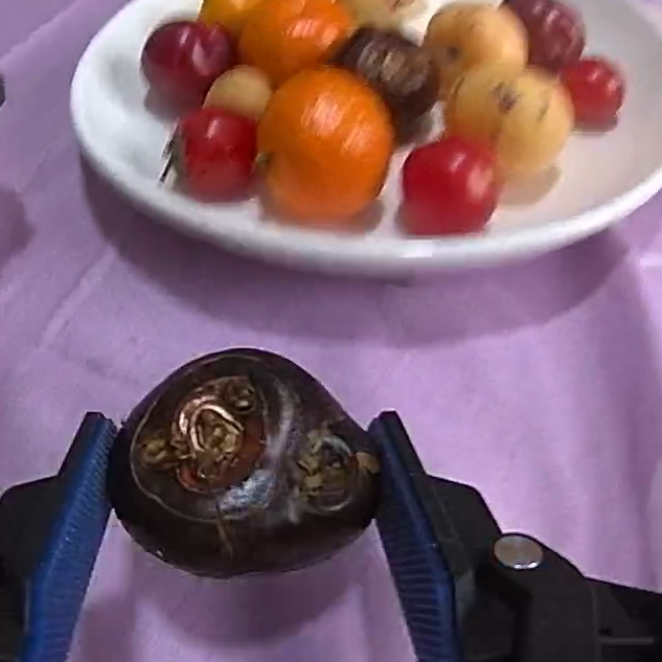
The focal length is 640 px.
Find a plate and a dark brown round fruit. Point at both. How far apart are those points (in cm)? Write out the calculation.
Plate: at (100, 104), depth: about 25.3 cm
Dark brown round fruit: at (242, 472), depth: about 9.7 cm
Offset in the image plane: about 11.5 cm
Depth offset = 25.3 - 9.7 = 15.6 cm
Total distance = sqrt(offset in the image plane^2 + depth offset^2) = sqrt(11.5^2 + 15.6^2) = 19.4 cm
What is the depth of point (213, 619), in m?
0.14
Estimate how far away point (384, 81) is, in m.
0.22
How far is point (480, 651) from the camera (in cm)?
6.1
